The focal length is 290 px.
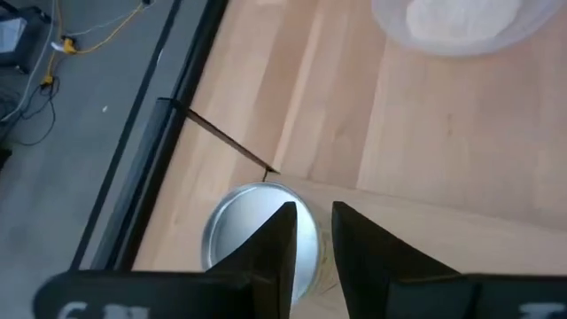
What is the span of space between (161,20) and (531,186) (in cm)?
232.3

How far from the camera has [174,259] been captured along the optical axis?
329 millimetres

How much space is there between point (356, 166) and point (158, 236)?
0.249 metres

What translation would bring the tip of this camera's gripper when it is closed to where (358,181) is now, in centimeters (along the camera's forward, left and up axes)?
(17.3, -6.1, 0.1)

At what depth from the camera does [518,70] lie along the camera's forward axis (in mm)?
261

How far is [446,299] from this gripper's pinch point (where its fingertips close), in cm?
7.0

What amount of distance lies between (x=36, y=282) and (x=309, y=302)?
2125 mm

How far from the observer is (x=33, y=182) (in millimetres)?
1962

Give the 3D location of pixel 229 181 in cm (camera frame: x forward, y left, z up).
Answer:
(33.6, 6.7, -2.2)

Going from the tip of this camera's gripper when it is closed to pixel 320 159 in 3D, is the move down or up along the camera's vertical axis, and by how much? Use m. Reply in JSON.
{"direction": "up", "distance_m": 0.022}

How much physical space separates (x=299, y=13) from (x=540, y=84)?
27.6cm

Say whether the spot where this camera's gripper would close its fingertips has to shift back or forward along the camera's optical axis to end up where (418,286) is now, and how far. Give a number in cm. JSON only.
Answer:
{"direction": "back", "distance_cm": 6.1}

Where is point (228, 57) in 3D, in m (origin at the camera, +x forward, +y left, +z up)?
(0.399, 0.081, 0.147)

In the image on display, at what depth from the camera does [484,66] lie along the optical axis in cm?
27.3

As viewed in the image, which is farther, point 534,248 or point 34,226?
point 34,226

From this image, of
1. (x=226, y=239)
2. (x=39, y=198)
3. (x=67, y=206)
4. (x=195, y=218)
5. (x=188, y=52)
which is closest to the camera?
(x=226, y=239)

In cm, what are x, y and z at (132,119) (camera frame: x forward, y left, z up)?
(179.7, 96.7, 27.4)

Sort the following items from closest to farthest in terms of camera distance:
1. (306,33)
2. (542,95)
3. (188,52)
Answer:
1. (542,95)
2. (306,33)
3. (188,52)

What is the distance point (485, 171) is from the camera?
24.6 cm

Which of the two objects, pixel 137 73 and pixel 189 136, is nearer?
pixel 189 136

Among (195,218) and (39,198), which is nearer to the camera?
(195,218)

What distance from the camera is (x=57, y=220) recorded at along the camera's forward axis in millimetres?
1754

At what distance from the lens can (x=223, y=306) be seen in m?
0.036

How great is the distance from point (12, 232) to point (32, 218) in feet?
0.565

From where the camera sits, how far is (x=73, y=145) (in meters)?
1.932

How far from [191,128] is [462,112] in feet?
1.025

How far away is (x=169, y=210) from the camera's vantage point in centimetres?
35.3
